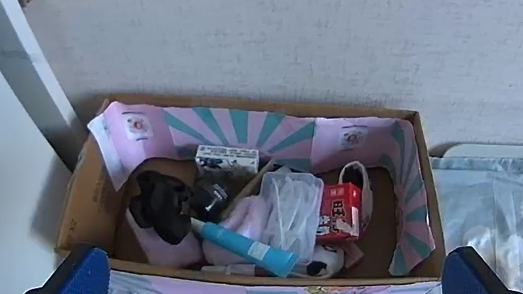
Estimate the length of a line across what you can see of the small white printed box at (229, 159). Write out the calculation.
Actual size: about 6.8 cm
Edge pixels: (195, 156), (258, 163)
Size in the image = sqrt((258 - 195)^2 + (163 - 156)^2) = 63 px
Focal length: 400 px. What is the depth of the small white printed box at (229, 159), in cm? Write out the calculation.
Distance = focal length * actual size / size in the image = 400 * 6.8 / 63 = 43.2 cm
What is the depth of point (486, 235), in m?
0.41
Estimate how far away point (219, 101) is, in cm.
39.5
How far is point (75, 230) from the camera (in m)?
0.34
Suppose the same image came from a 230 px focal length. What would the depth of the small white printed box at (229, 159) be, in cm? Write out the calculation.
Distance = focal length * actual size / size in the image = 230 * 6.8 / 63 = 24.8 cm
